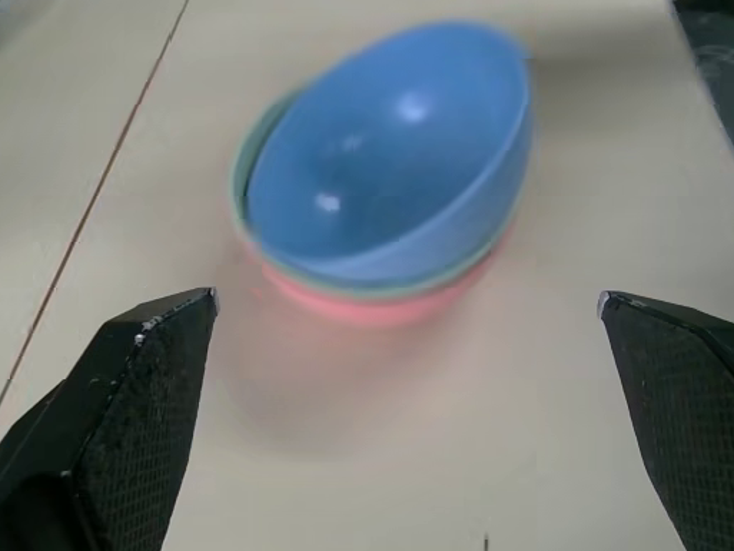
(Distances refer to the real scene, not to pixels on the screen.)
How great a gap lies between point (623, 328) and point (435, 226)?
110 mm

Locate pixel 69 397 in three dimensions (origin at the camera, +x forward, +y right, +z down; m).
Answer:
(0.063, -0.034, 0.014)

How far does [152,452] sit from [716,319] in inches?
3.14

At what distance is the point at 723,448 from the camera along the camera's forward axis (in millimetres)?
70

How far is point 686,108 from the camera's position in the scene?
0.353 m

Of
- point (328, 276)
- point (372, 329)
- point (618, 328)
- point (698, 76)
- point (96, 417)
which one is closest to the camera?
point (96, 417)

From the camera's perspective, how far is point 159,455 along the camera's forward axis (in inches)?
2.92

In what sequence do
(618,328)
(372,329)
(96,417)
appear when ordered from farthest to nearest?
(372,329), (618,328), (96,417)

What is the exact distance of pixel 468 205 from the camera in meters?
0.204

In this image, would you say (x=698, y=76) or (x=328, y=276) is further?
(x=698, y=76)

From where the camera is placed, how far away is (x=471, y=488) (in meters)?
0.232

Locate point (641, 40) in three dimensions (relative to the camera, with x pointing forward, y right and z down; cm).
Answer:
(39.8, 19.4, -16.7)

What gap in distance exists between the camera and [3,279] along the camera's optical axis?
0.973 feet

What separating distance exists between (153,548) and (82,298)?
0.820 feet

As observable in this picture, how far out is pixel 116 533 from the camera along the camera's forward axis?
63 millimetres

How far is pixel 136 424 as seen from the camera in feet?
0.223

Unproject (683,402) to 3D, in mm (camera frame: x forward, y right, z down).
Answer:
(79, 44, 18)

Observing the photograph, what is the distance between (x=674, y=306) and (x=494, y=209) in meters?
0.131

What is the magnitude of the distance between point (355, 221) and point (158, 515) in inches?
9.19

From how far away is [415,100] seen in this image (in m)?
0.283

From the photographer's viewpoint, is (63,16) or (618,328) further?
(63,16)

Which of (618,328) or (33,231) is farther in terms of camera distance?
(33,231)

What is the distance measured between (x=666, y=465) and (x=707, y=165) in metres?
0.301
